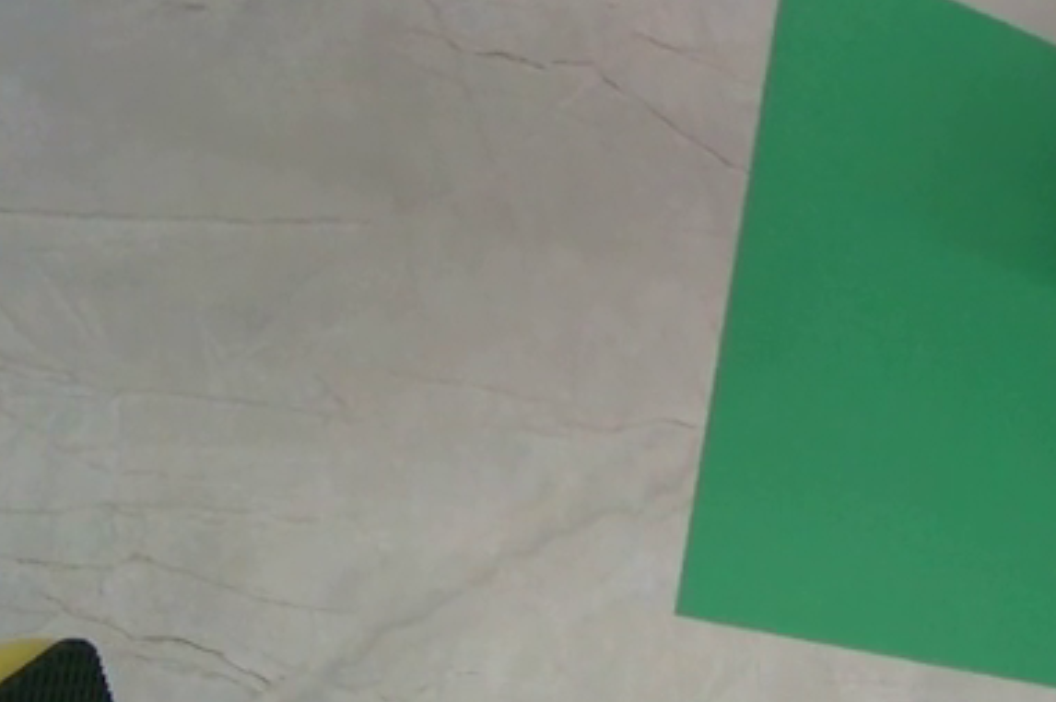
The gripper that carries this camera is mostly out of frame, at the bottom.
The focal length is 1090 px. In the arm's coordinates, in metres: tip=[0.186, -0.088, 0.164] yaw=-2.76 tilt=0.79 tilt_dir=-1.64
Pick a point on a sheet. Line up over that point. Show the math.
Sheet: pixel (977, 418)
Going straight down, the gripper lands at: (343, 612)
Error right in the picture ≈ 0.168 m
Error up in the picture ≈ 0.047 m
Picture right, in the arm's axes = (cos(yaw), sin(yaw)) = (cos(-2.76), sin(-2.76)) = (-0.928, -0.372)
Picture up, in the arm's axes = (-sin(yaw), cos(yaw)) = (0.372, -0.928)
Move = error right × picture right + error up × picture up = 0.168 × (-0.928, -0.372) + 0.047 × (0.372, -0.928) = (-0.138, -0.106) m
New position = tip + move = (0.186, -0.088) + (-0.138, -0.106) = (0.048, -0.194) m
Distance to move = √((-0.138)² + (-0.106)²) = 0.174 m
Lined up before the move (within 0.02 m)? 0.174 ≥ 0.02, so no
